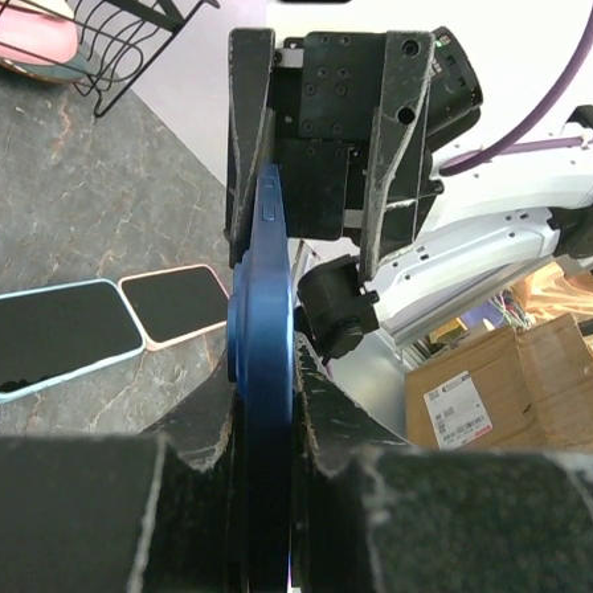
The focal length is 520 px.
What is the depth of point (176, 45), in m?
0.735
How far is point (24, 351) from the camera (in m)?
0.369
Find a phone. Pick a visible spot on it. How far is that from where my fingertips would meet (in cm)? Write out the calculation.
Where the fingertips would meet: pixel (271, 342), depth ~ 14.9 cm
Phone: pixel (24, 342), depth ~ 37.3 cm
Ahead = object depth - fingertip depth = 37.3 - 14.9 = 22.4 cm
Right of the fingertips ~ -18.1 cm
Down from the fingertips ~ 2.8 cm
Straight-line distance = sqrt(ahead**2 + right**2 + down**2) = sqrt(22.4**2 + (-18.1)**2 + 2.8**2) = 28.9 cm
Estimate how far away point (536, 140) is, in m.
0.438
